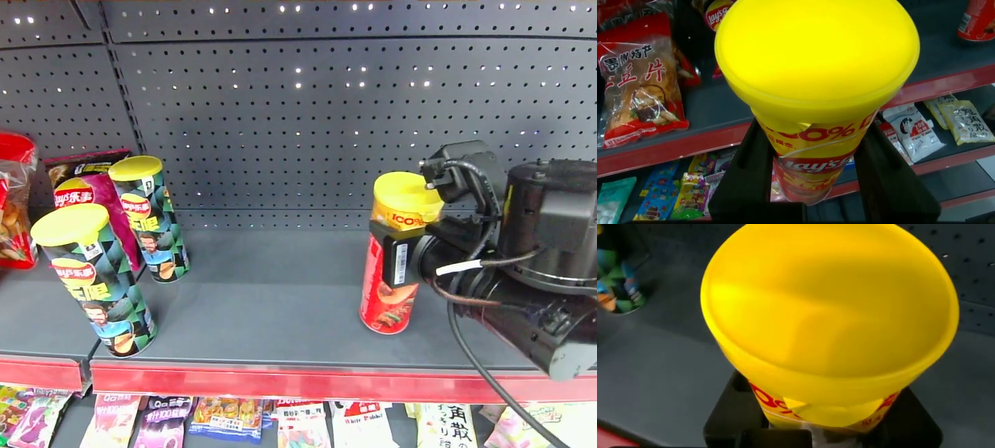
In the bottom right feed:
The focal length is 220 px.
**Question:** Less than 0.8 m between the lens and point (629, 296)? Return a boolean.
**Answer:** True

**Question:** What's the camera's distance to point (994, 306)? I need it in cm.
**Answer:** ~30.2 cm

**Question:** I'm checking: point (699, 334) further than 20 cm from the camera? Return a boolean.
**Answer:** True

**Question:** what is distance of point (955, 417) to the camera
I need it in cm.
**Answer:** ~26.6 cm

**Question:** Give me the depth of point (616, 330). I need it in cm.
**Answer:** ~32.2 cm

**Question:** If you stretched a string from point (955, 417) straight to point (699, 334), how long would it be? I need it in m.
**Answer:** ~0.347 m

